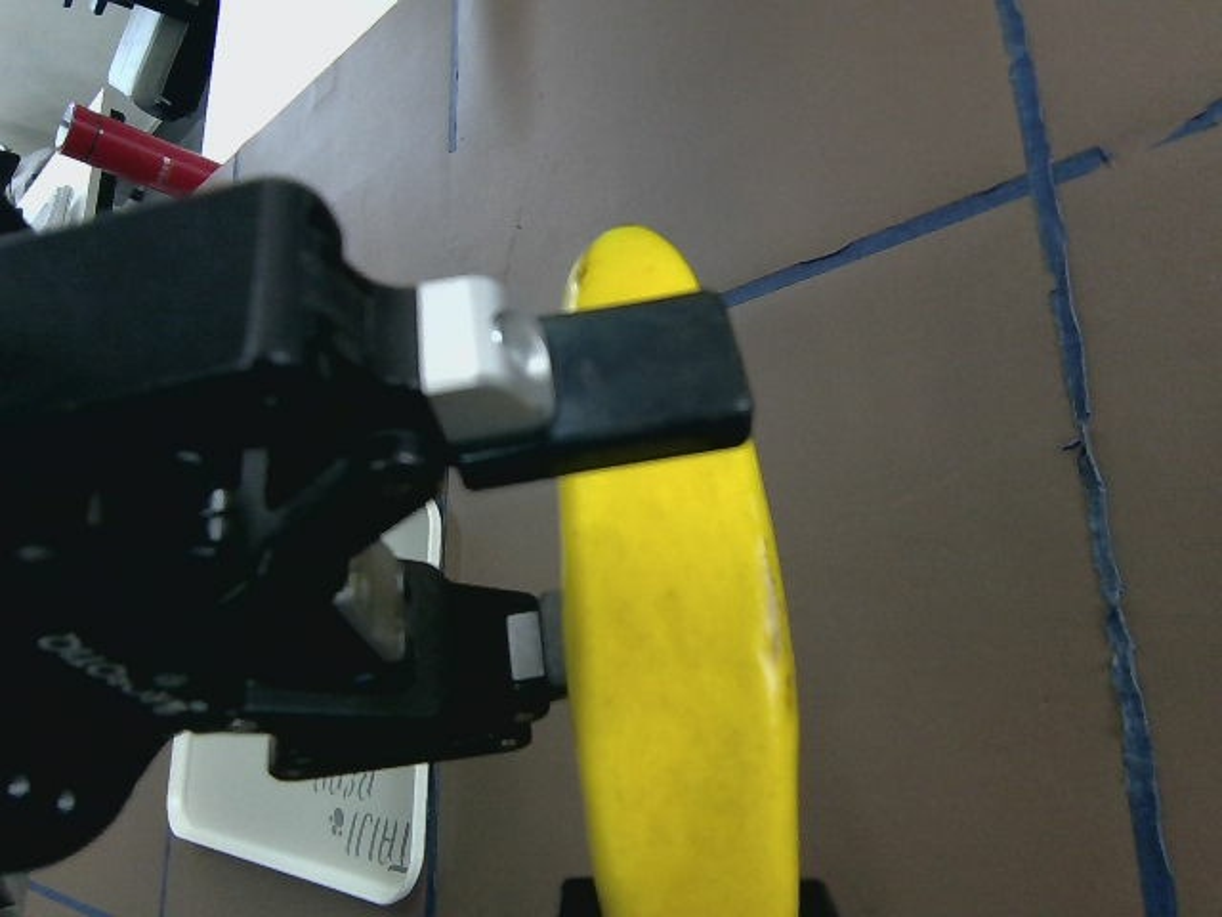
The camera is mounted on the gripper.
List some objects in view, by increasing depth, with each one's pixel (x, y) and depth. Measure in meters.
1. white plastic tray: [361, 835], 0.594 m
2. red cylinder: [130, 153], 1.108 m

